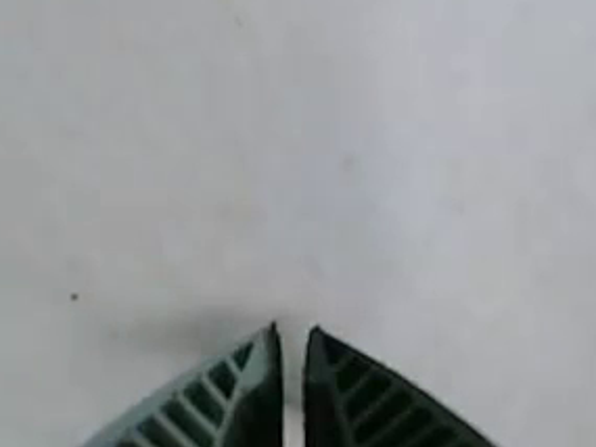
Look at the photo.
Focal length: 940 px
Measured from the camera, the spot at (396, 333) is 12.9 centimetres away.
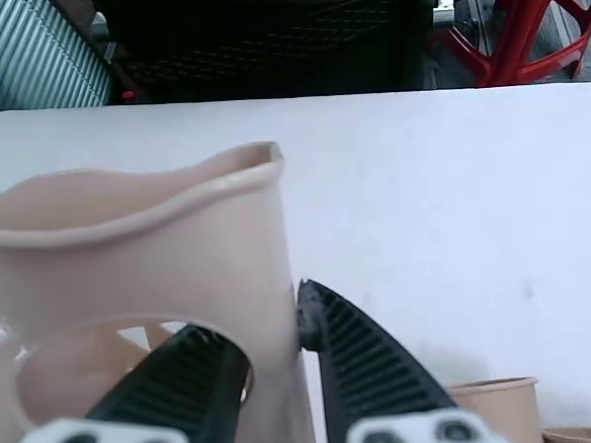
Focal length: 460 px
Measured from the camera, the spot at (350, 61) is 63.5 centimetres away.
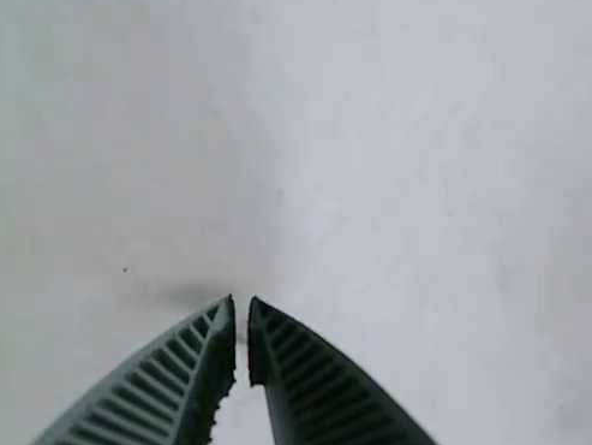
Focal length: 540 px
Measured from the camera, the spot at (191, 208) is 12.4 centimetres away.
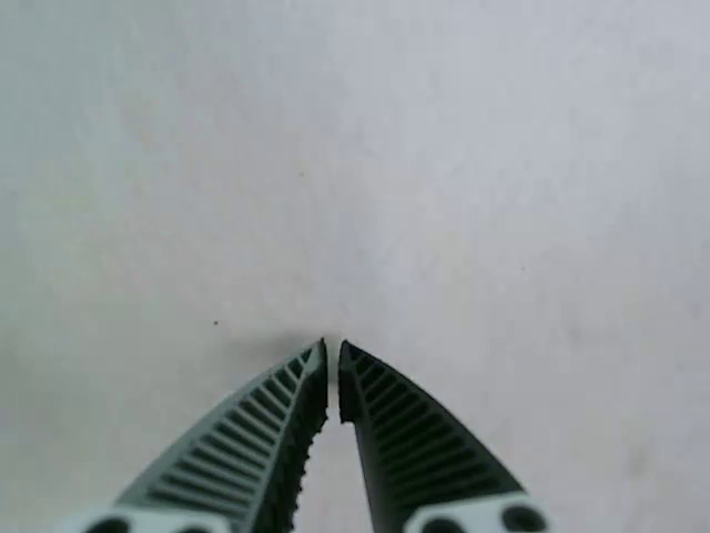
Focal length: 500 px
Measured from the camera, the spot at (18, 78) is 11.4 centimetres away.
